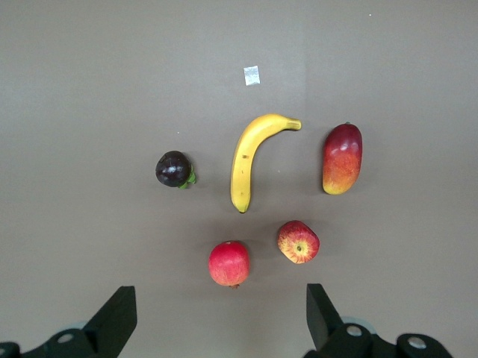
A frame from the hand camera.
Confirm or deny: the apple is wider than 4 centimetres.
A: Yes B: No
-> A
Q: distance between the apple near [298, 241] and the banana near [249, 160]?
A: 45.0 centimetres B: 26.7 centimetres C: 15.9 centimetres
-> C
